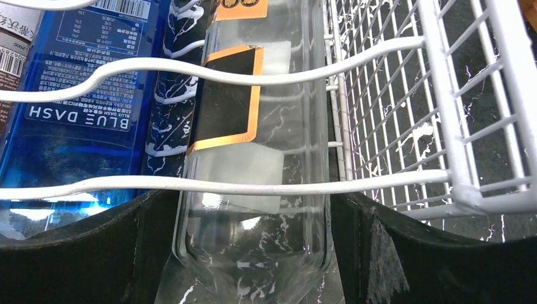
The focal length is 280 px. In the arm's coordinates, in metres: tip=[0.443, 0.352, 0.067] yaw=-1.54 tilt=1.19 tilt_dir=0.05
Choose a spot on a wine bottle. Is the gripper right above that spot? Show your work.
Wine bottle: at (252, 158)
Going straight down, the gripper lands at: (254, 187)
Error right in the image: about 0.003 m
Error up in the image: about 0.005 m
Image right, in the arm's axes = (cos(yaw), sin(yaw)) = (cos(-1.54), sin(-1.54)) = (0.031, -1.000)
Image up, in the arm's axes = (-sin(yaw), cos(yaw)) = (1.000, 0.031)
Move = error right * image right + error up * image up = 0.003 * (0.031, -1.000) + 0.005 * (1.000, 0.031) = (0.005, -0.003) m
New position = tip + move = (0.443, 0.352) + (0.005, -0.003) = (0.448, 0.349) m
Length of the move = sqrt(0.005^2 + (-0.003)^2) = 0.006 m
Lined up (within 0.02 m)? 0.006 < 0.02, so yes
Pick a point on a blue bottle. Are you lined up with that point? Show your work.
Blue bottle: at (76, 126)
Going straight down, the gripper lands at: (254, 187)
Error right in the image: about -0.080 m
Error up in the image: about 0.023 m
Image right, in the arm's axes = (cos(yaw), sin(yaw)) = (cos(-1.54), sin(-1.54)) = (0.031, -1.000)
Image up, in the arm's axes = (-sin(yaw), cos(yaw)) = (1.000, 0.031)
Move = error right * image right + error up * image up = -0.080 * (0.031, -1.000) + 0.023 * (1.000, 0.031) = (0.021, 0.081) m
New position = tip + move = (0.443, 0.352) + (0.021, 0.081) = (0.464, 0.433) m
Length of the move = sqrt(0.021^2 + 0.081^2) = 0.084 m
Lined up (within 0.02 m)? 0.084 >= 0.02, so no
